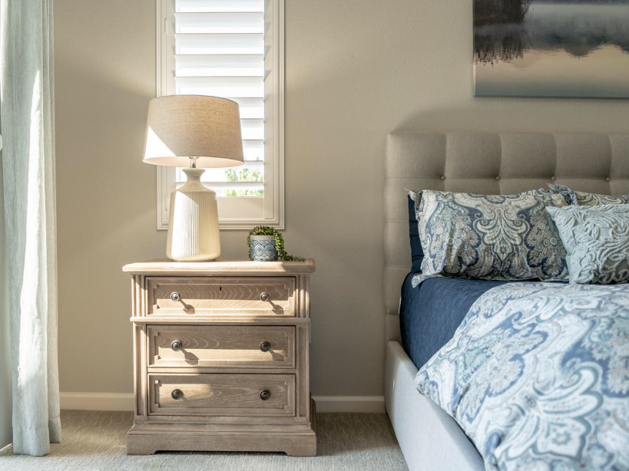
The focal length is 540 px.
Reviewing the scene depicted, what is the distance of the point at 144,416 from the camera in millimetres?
2014

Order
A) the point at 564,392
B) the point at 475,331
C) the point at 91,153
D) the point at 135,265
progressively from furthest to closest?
1. the point at 91,153
2. the point at 135,265
3. the point at 475,331
4. the point at 564,392

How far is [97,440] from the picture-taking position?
6.94ft

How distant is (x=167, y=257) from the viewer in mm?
2421

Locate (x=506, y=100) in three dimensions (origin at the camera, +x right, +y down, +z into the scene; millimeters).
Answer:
(902, -637, 2556)

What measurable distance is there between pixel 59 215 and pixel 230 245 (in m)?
0.82

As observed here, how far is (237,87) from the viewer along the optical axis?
2.51 m

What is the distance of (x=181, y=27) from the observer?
2497 millimetres

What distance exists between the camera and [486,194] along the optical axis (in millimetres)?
2410

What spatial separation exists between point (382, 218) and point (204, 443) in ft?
4.12

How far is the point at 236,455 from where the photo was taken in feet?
6.54

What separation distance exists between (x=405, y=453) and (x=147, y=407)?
3.18 feet

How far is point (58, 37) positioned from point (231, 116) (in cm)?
106

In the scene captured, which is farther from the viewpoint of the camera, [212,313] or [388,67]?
[388,67]

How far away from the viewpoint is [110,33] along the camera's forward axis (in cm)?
249

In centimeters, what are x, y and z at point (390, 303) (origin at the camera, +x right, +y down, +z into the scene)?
(34, 31, 243)

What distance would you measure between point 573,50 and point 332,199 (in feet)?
4.32

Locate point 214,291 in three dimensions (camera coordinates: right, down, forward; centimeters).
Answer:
(-38, 21, 203)

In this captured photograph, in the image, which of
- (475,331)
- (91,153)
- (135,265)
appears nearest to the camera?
(475,331)

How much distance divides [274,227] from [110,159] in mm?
838

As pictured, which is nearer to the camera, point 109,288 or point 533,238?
point 533,238

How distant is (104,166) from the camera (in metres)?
2.50

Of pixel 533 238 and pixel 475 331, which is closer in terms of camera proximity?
pixel 475 331
